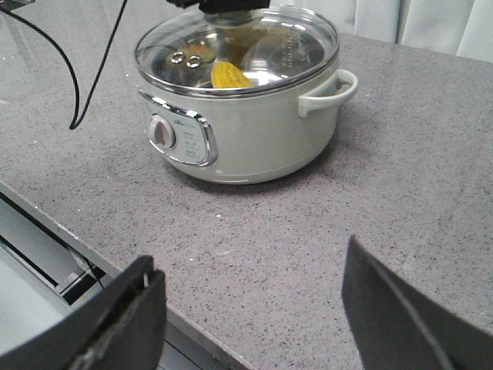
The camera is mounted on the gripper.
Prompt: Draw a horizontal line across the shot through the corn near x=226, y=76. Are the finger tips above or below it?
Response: In the shot, the finger tips are below the corn near x=226, y=76.

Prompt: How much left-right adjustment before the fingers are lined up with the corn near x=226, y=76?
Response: Measured left/right from the fingertips, the corn near x=226, y=76 sits 1.1 in left.

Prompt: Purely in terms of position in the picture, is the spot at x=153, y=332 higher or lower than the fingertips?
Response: In the picture, the spot at x=153, y=332 appears lower than the fingertips.

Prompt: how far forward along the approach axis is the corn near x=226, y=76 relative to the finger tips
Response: Ignoring sideways offset, the corn near x=226, y=76 is ahead of the fingertips along the gripper's axis by 15.7 in.

